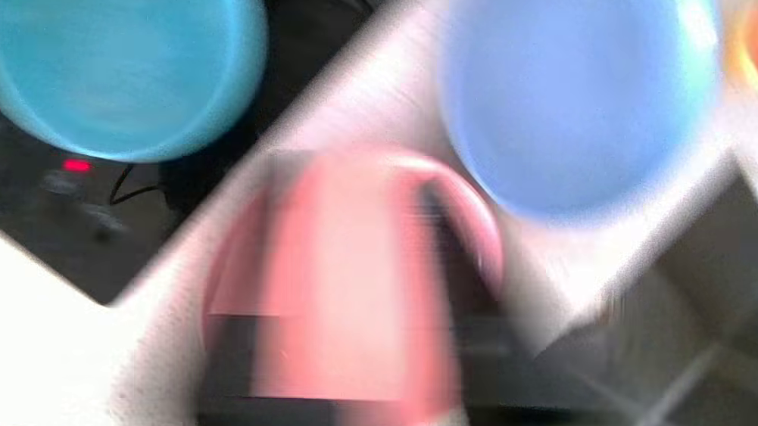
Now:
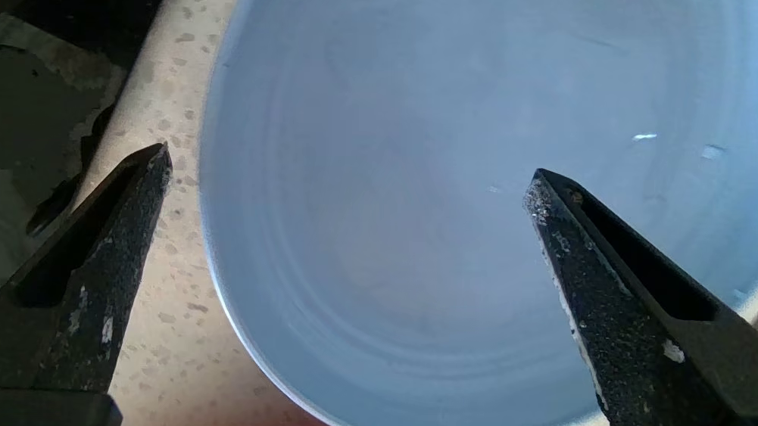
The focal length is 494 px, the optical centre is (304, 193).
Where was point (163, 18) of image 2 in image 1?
out of view
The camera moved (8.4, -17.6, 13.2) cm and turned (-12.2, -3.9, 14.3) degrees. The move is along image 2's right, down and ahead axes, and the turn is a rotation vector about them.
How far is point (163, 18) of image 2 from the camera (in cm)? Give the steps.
Same point in image 1: out of view, so can't triangulate
Depth ≈ 12.4 cm
